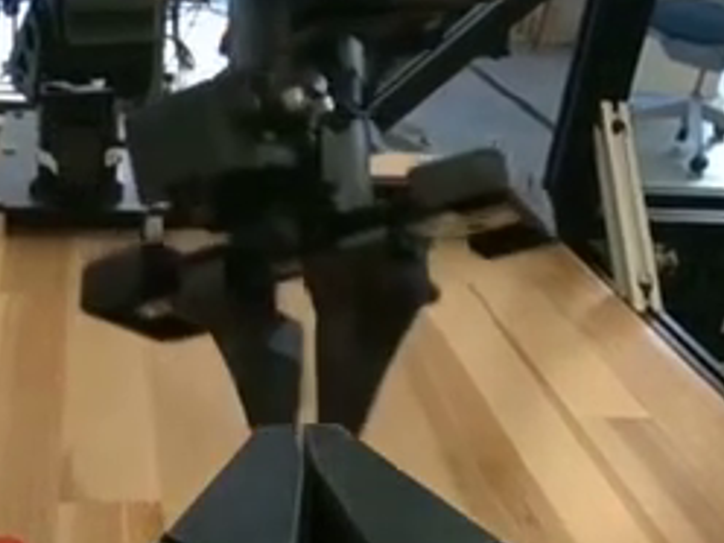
hey which is further back, the spot at (21,80) or the spot at (191,383)
Ranking the spot at (21,80) and the spot at (191,383) by depth, the farther comes out as the spot at (21,80).

camera to the spot at (21,124) distance pls
The scene depth at the spot at (21,124) is 0.72 m.

Could you work out the distance between the spot at (716,54) and the spot at (21,80)?
The distance from the spot at (716,54) to the spot at (21,80) is 3.57 m.

Is the spot at (716,54) in excess of 2.4 m from the lens? Reply YES or NO.
YES.

Estimate the camera's range to the spot at (486,252).
The estimated depth of the spot at (486,252) from the camera is 0.37 m.

Next: the spot at (54,524) or the spot at (588,65), which is closer to the camera?
Between the spot at (54,524) and the spot at (588,65), the one more in the foreground is the spot at (54,524).

